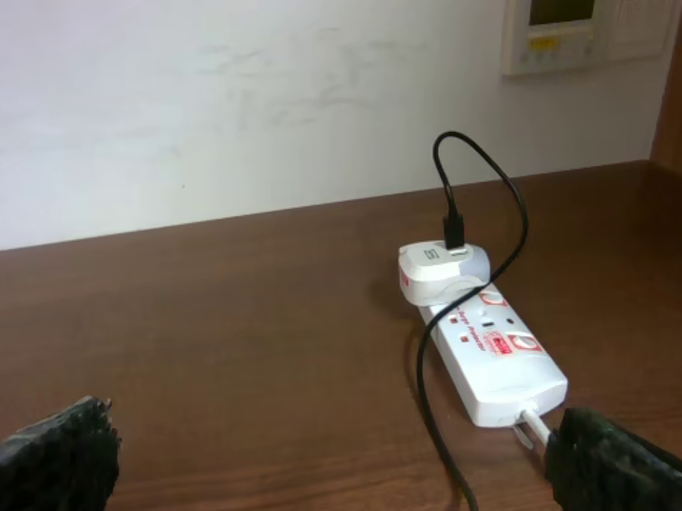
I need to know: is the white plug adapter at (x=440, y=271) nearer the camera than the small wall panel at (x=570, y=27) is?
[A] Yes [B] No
A
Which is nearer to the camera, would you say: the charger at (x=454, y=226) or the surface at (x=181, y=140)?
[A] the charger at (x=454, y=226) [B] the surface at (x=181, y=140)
A
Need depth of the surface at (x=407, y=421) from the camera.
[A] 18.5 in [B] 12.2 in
B
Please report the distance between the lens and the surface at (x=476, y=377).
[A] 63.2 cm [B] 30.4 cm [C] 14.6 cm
B
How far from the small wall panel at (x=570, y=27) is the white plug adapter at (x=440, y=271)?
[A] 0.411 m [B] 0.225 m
A
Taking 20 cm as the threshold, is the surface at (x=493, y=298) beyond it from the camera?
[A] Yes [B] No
A
